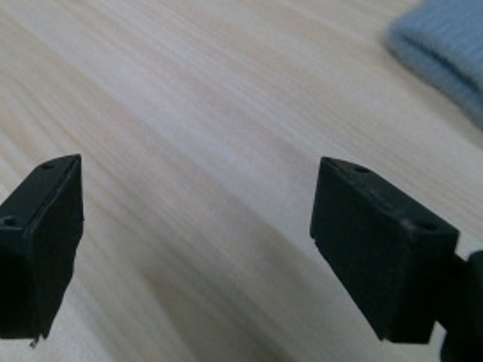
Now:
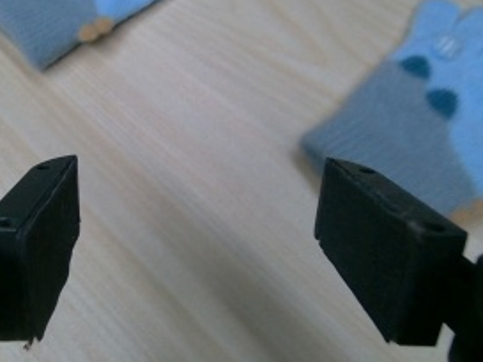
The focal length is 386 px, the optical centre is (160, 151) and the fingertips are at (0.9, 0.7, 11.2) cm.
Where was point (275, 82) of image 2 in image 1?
out of view
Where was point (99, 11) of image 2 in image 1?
out of view
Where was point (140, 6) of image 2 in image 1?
out of view
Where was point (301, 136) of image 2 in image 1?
[388, 26]
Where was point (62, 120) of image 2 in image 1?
[104, 33]
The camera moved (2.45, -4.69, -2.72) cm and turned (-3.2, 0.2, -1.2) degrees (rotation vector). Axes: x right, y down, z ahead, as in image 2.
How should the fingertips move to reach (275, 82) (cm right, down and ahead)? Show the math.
Same point in image 1: out of view, so can't triangulate
Depth by eye: about 18.8 cm
Right of the camera = (x - centre x) * depth / focal length = (275 - 160) * 18.8 / 386 = 5.6 cm
Down from the camera = (y - centre y) * depth / focal length = (82 - 151) * 18.8 / 386 = -3.4 cm
Offset = (right, down, depth) - fingertips = (5.6, -3.4, 18.8) - (0.9, 0.7, 11.2) = (4.7, -4.1, 7.6) cm
Between the fingers? no
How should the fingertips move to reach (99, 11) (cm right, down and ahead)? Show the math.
Same point in image 1: out of view, so can't triangulate
Depth by eye: about 20.1 cm
Right of the camera = (x - centre x) * depth / focal length = (99 - 160) * 20.1 / 386 = -3.2 cm
Down from the camera = (y - centre y) * depth / focal length = (11 - 151) * 20.1 / 386 = -7.3 cm
Offset = (right, down, depth) - fingertips = (-3.2, -7.3, 20.1) - (0.9, 0.7, 11.2) = (-4.1, -8.0, 8.9) cm
Between the fingers? no
